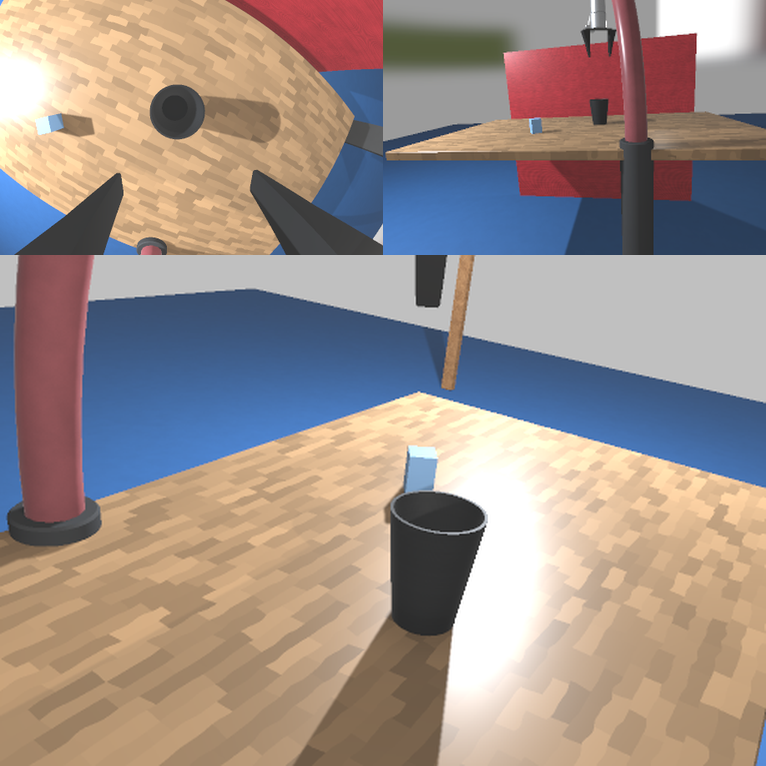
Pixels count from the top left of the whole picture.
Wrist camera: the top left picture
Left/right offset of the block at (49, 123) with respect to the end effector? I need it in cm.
27.4 to the left

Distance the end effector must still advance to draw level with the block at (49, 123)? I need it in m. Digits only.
0.227

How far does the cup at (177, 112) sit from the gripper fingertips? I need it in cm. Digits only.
28.5

